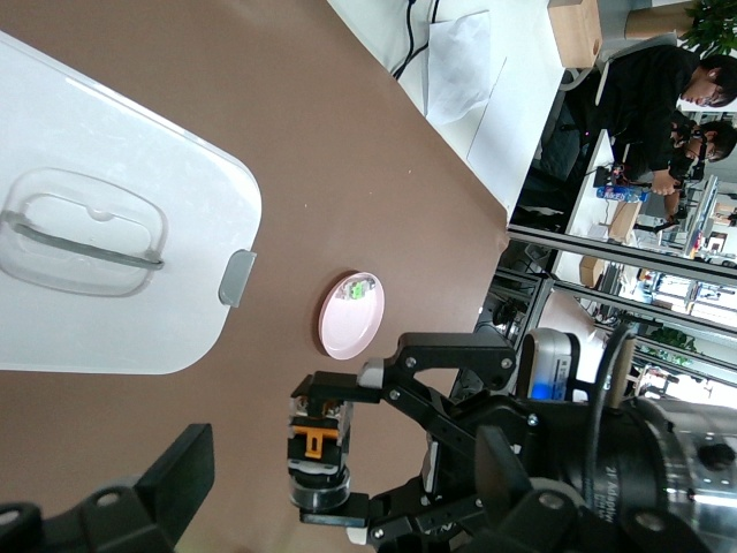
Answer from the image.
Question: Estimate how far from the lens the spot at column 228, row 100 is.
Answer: Approximately 23 inches.

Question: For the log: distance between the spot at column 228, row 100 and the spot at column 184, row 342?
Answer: Approximately 13 inches.

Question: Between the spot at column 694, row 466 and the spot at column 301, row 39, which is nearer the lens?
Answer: The spot at column 694, row 466.

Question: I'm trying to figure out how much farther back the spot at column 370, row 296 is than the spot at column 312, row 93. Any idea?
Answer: Approximately 9 inches.

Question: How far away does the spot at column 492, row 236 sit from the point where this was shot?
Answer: Approximately 53 inches.

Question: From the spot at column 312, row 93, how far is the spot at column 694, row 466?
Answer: Approximately 26 inches.

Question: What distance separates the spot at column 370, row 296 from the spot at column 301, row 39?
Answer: Approximately 19 inches.

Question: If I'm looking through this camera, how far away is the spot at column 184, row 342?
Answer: Approximately 18 inches.

